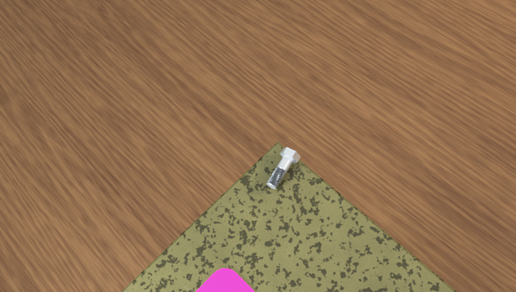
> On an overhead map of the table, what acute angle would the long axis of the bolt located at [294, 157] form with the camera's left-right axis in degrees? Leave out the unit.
58
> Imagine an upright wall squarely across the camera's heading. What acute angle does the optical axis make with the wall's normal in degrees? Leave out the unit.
63
